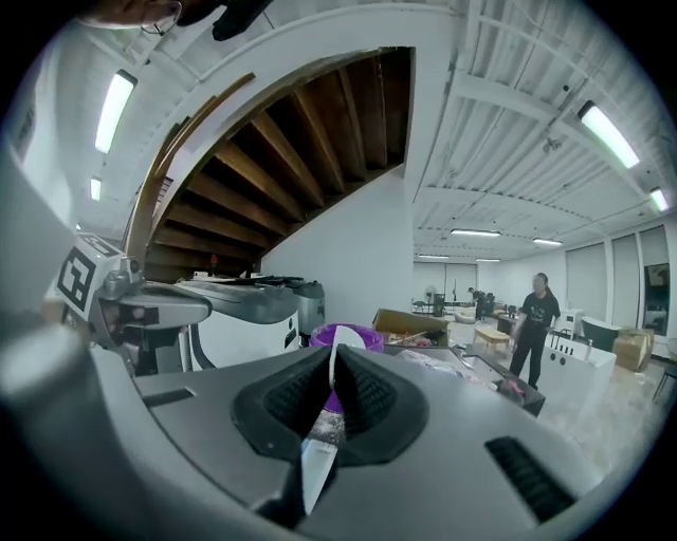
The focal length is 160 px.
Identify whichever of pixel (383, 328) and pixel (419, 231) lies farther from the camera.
pixel (419, 231)
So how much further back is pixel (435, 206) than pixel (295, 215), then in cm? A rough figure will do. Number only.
100
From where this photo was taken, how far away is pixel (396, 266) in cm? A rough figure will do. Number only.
167
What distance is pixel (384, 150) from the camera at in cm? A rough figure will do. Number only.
131
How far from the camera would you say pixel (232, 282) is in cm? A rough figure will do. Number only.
60
